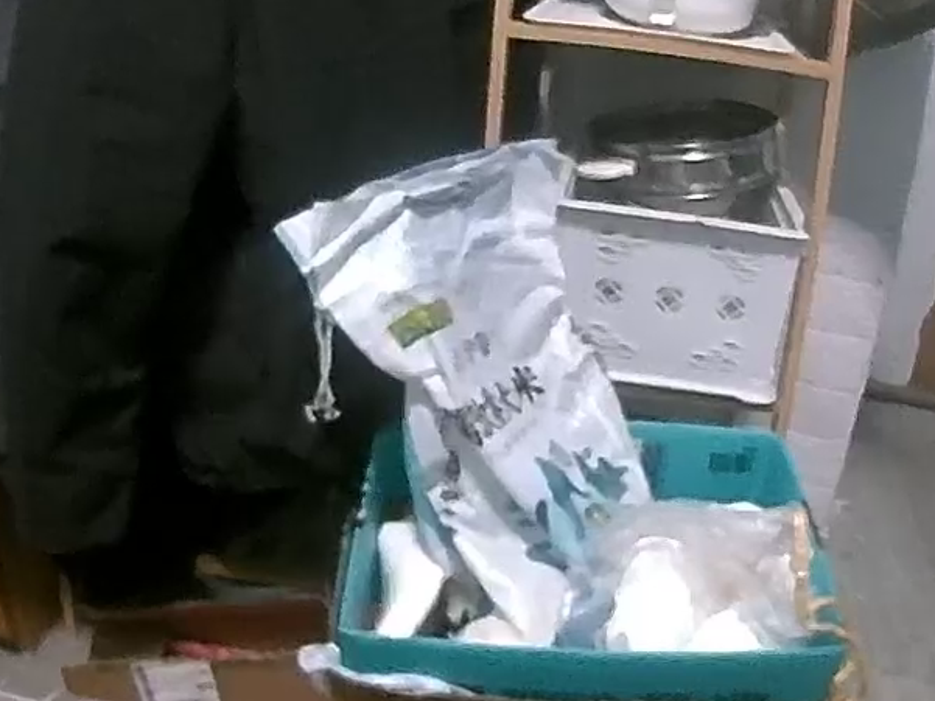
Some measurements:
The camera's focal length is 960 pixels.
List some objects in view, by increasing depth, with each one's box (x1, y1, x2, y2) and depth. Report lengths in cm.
white plastic rice bag: [277, 141, 649, 645], 66.6 cm
white storage box: [559, 190, 809, 406], 81.8 cm

